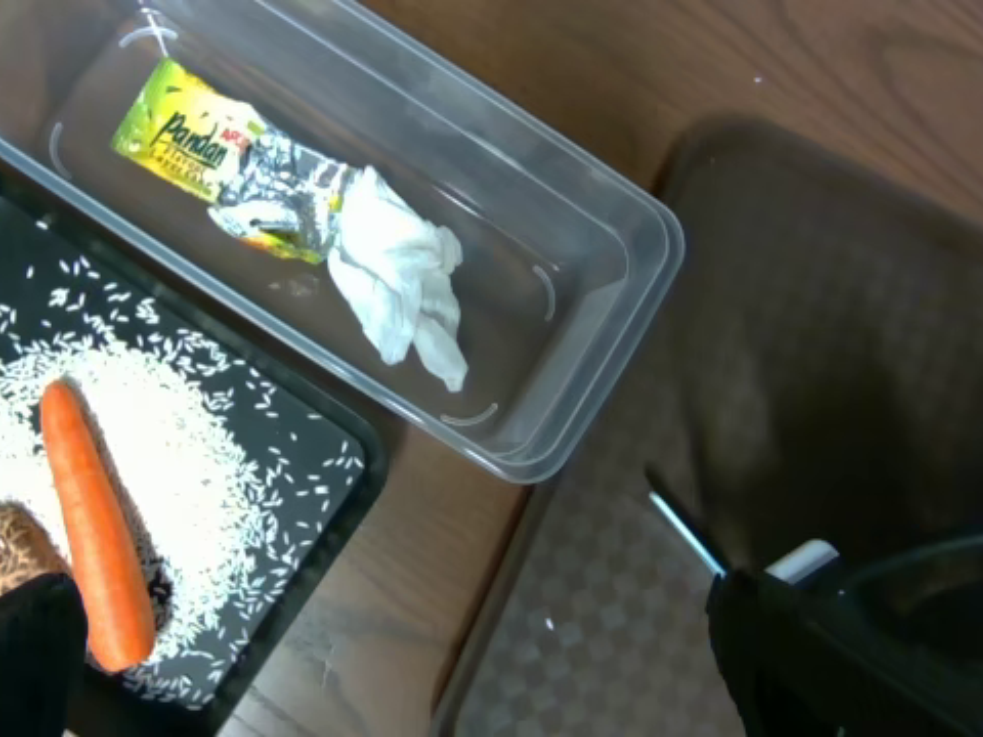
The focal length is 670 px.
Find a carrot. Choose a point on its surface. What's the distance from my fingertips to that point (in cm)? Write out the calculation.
Where the fingertips would meet: at (394, 604), depth ≈ 9.5 cm
Carrot: at (105, 564), depth ≈ 31.2 cm
Ahead = object depth - fingertip depth = 31.2 - 9.5 = 21.7 cm
Right of the fingertips ≈ -13.8 cm
Down from the fingertips ≈ 5.8 cm
Straight-line distance = sqrt(ahead^2 + right^2 + down^2) = sqrt(21.7^2 + (-13.8)^2 + 5.8^2) = 26.4 cm
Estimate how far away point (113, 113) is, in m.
0.361
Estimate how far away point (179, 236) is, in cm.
35.5
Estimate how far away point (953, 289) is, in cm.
38.6
